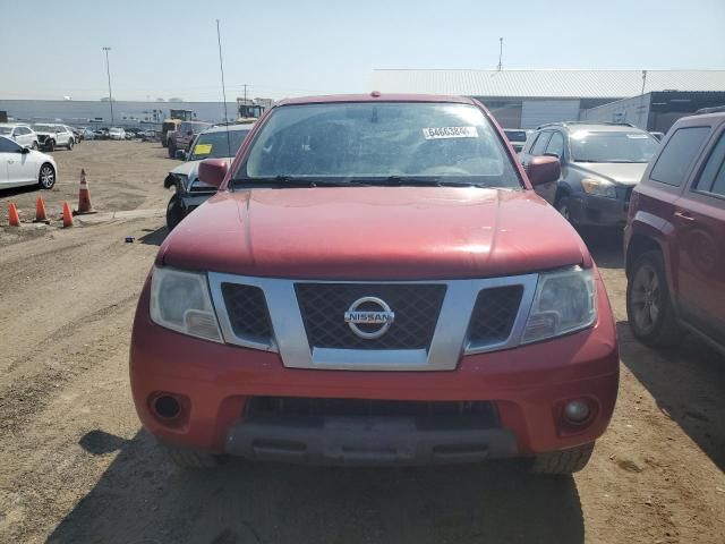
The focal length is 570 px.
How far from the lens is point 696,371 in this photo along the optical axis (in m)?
4.05

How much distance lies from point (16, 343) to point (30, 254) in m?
3.83

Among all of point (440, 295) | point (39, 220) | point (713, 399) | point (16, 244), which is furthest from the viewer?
point (39, 220)

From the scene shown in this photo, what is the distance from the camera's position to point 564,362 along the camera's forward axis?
205cm

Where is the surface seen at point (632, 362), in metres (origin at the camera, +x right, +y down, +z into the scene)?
(1.99, 0.66, 4.20)

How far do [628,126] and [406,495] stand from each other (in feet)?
29.7

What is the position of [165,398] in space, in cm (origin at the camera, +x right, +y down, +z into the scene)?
(-75, 48, 219)

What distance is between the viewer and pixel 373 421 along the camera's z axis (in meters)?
2.04

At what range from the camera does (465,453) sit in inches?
79.7

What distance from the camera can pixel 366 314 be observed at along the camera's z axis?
2.02m

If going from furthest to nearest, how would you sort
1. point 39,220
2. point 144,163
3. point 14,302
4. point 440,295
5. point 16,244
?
point 144,163 > point 39,220 > point 16,244 > point 14,302 > point 440,295

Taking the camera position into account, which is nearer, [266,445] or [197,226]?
[266,445]

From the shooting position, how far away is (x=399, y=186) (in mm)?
3094

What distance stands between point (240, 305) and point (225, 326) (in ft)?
0.31

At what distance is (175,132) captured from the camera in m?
34.5

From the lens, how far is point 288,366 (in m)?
2.02

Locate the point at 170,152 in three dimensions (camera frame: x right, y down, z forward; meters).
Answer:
(-11.57, -7.20, 34.38)

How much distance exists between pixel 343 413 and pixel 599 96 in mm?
49050

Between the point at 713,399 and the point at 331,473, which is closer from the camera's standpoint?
the point at 331,473

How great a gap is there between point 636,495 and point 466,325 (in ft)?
4.53

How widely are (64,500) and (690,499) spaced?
285 cm

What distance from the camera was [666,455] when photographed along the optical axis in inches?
117
